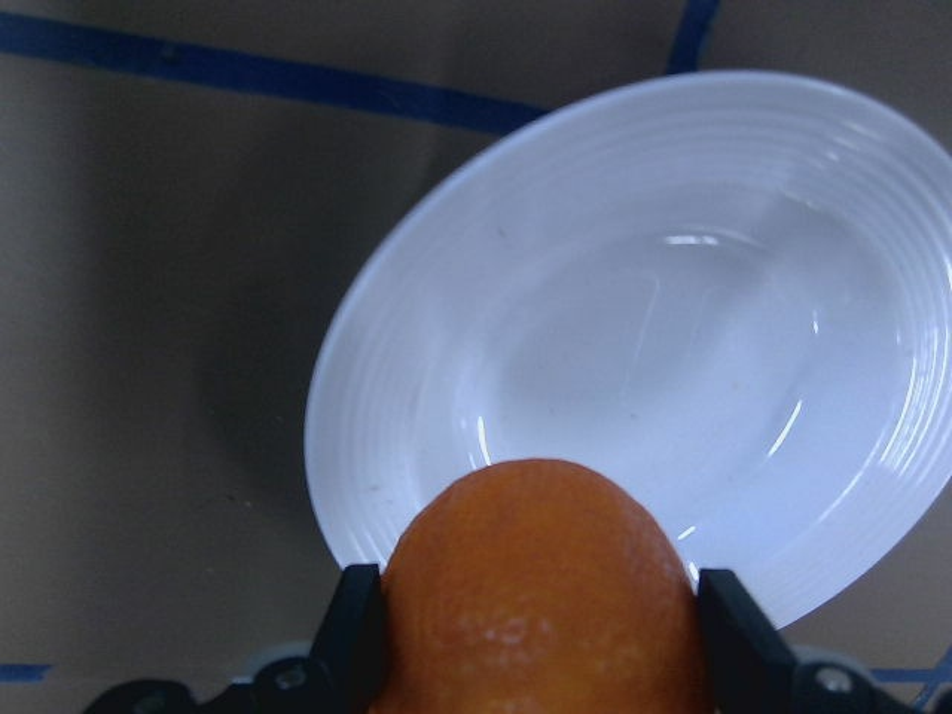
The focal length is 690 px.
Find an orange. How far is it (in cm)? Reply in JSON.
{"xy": [537, 591], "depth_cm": 13.9}
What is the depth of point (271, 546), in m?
0.26
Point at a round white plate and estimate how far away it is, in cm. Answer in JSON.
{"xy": [679, 290], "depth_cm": 22.3}
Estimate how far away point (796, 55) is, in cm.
20.5
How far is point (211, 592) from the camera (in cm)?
26.6
